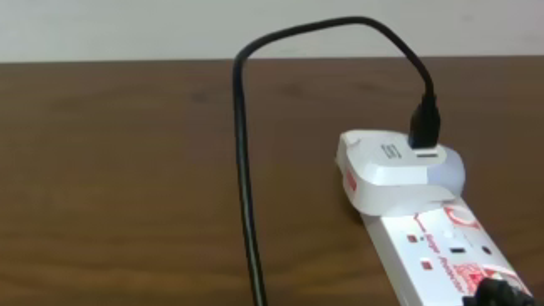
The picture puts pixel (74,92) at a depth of fifty-two centimetres.
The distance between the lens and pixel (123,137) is forty-six centimetres.
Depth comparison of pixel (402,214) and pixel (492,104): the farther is pixel (492,104).
